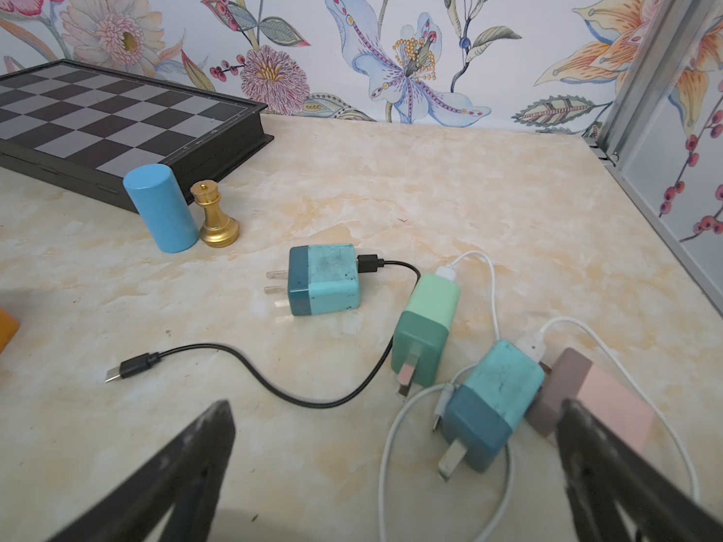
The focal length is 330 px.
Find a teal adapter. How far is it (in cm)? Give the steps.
Pixel: (487, 406)
Edge pixels: (439, 474), (535, 341)
Size in pixels = √((535 − 439)² + (474 − 341)²) = 164 px
Actual size ≈ 7.5 cm
Depth = focal length × actual size ÷ size in pixels = 330 × 7.5 ÷ 164 = 15.1 cm
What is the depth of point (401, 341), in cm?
17.2
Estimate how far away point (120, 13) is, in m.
0.402
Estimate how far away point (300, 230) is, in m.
0.281
